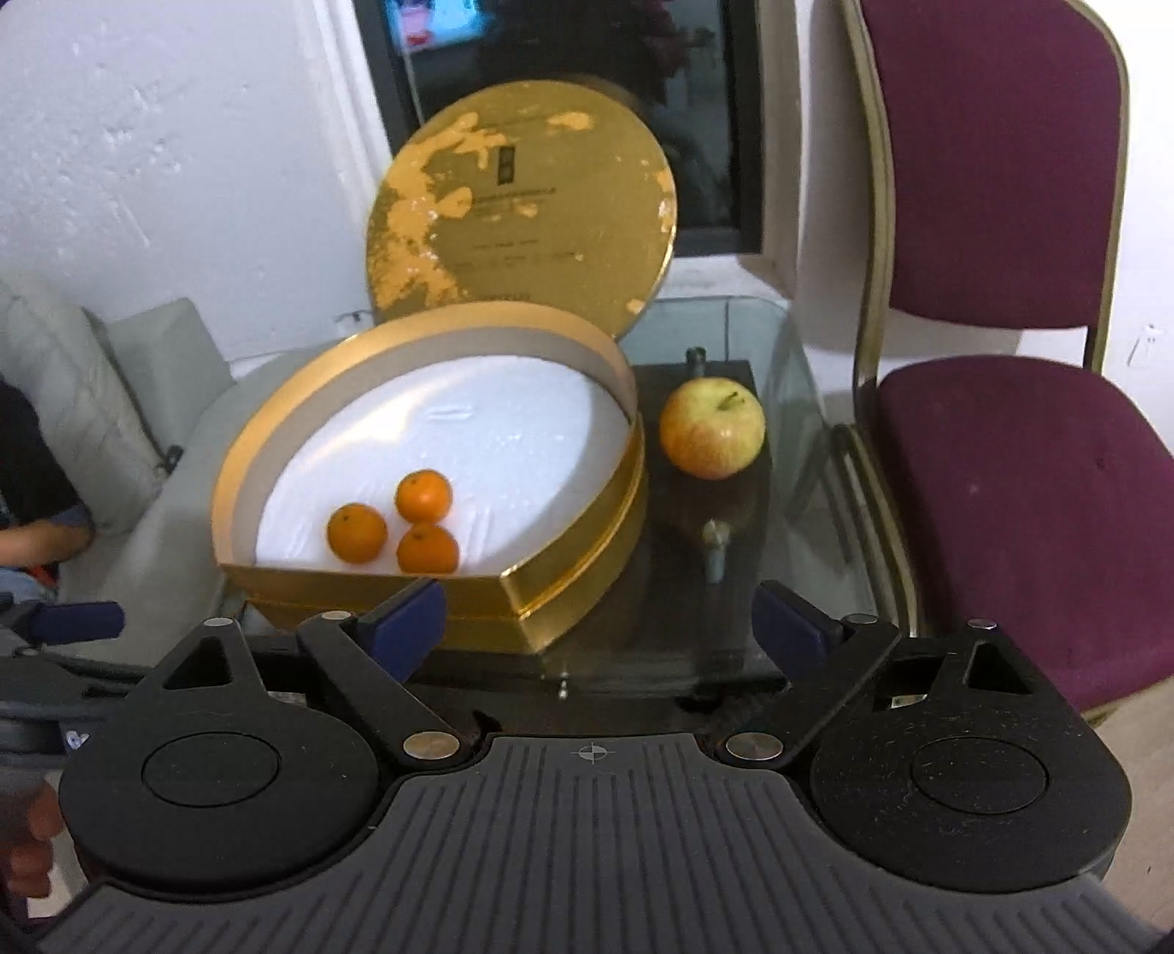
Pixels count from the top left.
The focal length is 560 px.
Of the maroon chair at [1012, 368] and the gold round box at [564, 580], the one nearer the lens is the gold round box.
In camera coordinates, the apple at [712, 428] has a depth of 38 cm.
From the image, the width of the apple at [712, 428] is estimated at 8 cm.
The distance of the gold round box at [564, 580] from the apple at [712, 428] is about 15 cm.
